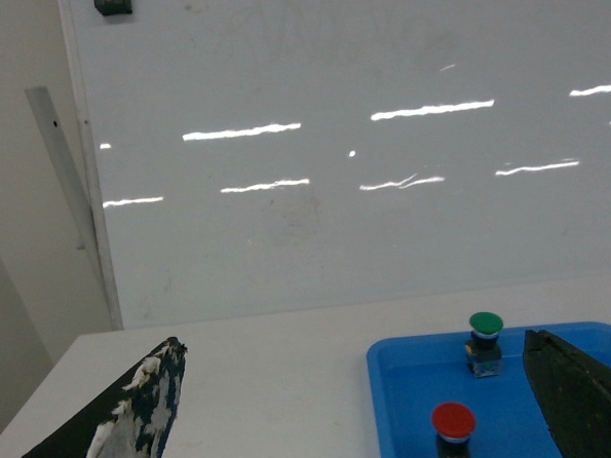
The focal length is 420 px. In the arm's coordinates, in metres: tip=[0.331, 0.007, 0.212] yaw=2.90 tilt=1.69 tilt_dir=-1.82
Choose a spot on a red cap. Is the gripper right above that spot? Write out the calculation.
Red cap: at (453, 420)
Where the gripper would land: below the image
Offset right in the image: about 0.081 m
Offset up in the image: about 0.189 m
Image right, in the arm's axes = (cos(yaw), sin(yaw)) = (cos(2.90), sin(2.90)) = (-0.971, 0.239)
Image up, in the arm's axes = (-sin(yaw), cos(yaw)) = (-0.239, -0.971)
Move = offset right * image right + offset up * image up = 0.081 * (-0.971, 0.239) + 0.189 * (-0.239, -0.971) = (-0.124, -0.164) m
Goal = tip + move = (0.331, 0.007) + (-0.124, -0.164) = (0.207, -0.157) m
Length of the move = sqrt((-0.124)^2 + (-0.164)^2) = 0.206 m
Lined up (within 0.02 m)? 0.206 >= 0.02, so no
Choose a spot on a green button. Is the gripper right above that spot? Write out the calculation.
Green button: at (486, 322)
Where the gripper would land: below the image
Offset right in the image: about 0.156 m
Offset up in the image: about 0.324 m
Image right, in the arm's axes = (cos(yaw), sin(yaw)) = (cos(2.90), sin(2.90)) = (-0.971, 0.239)
Image up, in the arm's axes = (-sin(yaw), cos(yaw)) = (-0.239, -0.971)
Move = offset right * image right + offset up * image up = 0.156 * (-0.971, 0.239) + 0.324 * (-0.239, -0.971) = (-0.229, -0.277) m
Goal = tip + move = (0.331, 0.007) + (-0.229, -0.277) = (0.102, -0.270) m
Length of the move = sqrt((-0.229)^2 + (-0.277)^2) = 0.359 m
Lined up (within 0.02 m)? 0.359 >= 0.02, so no
